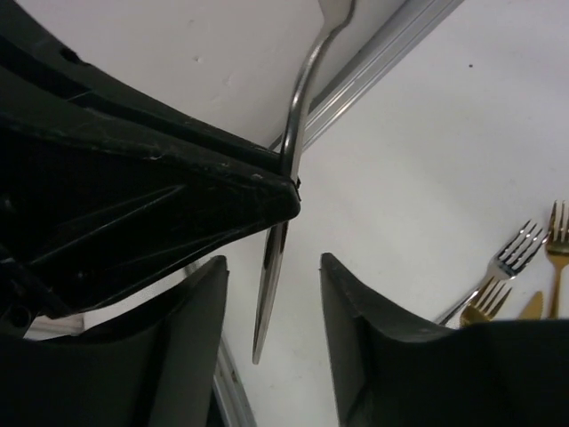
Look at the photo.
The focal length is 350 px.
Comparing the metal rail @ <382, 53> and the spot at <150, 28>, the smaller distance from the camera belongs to the spot at <150, 28>.
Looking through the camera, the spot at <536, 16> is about 16.4 inches away.
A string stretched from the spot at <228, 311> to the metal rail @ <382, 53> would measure 18.2 inches.
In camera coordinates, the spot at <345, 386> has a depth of 3.6 inches.
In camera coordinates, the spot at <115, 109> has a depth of 4.1 inches.
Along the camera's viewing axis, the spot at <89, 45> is 17.5 inches out.
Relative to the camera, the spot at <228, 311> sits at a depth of 20.2 inches.
